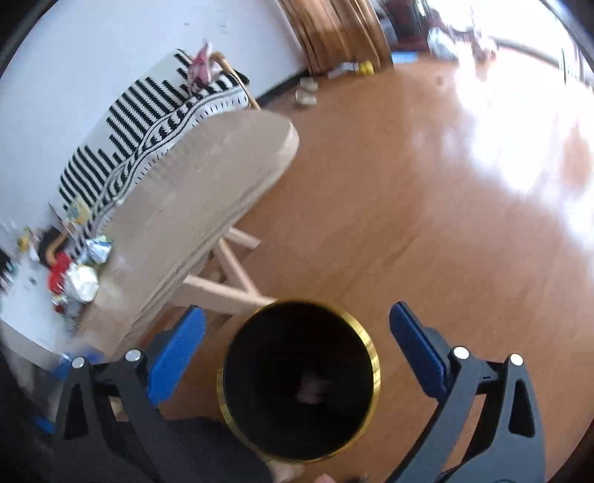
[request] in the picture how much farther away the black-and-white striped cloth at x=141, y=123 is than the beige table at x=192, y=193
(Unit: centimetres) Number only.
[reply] 90.2
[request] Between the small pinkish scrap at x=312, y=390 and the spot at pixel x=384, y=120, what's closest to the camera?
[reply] small pinkish scrap at x=312, y=390
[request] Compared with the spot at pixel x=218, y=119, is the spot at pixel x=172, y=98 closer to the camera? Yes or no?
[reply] No
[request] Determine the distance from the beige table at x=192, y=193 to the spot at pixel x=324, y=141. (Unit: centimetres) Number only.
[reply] 95.4
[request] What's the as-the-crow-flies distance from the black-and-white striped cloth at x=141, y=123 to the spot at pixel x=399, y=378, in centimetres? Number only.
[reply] 192.6
